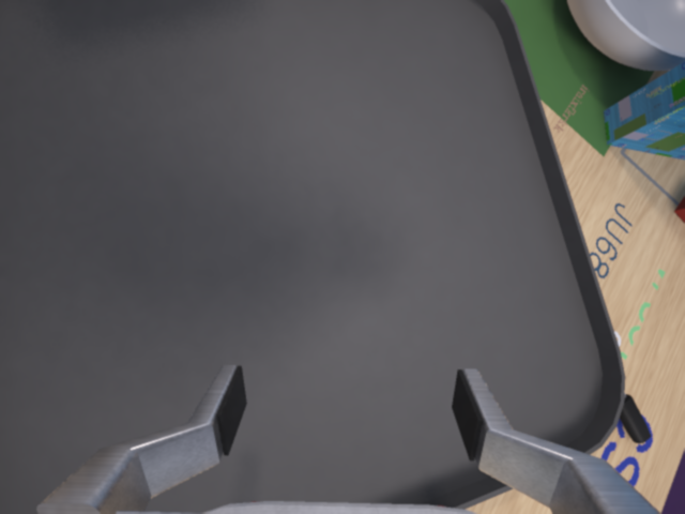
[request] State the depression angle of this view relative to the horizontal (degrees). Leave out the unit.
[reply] 73
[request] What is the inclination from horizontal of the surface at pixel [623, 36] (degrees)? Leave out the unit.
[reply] 83
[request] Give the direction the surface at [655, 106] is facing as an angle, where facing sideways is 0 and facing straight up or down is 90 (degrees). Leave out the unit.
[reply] 0
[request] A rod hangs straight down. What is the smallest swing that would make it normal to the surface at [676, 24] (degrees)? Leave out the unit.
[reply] 39
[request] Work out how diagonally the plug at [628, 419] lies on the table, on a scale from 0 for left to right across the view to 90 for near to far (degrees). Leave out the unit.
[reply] 64
